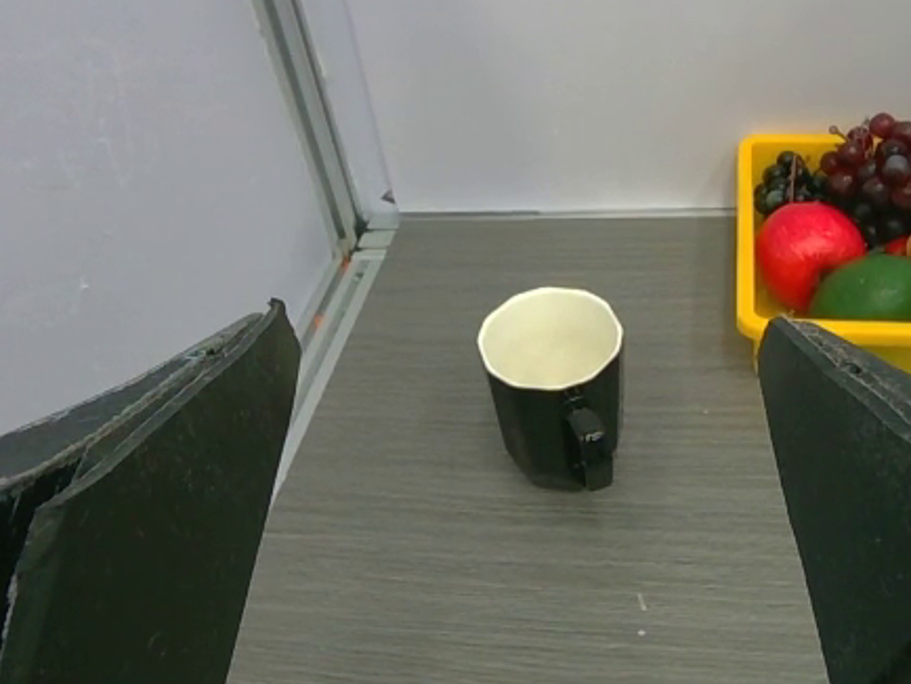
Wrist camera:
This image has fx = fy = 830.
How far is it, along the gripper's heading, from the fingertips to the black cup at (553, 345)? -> roughly 0.196 m
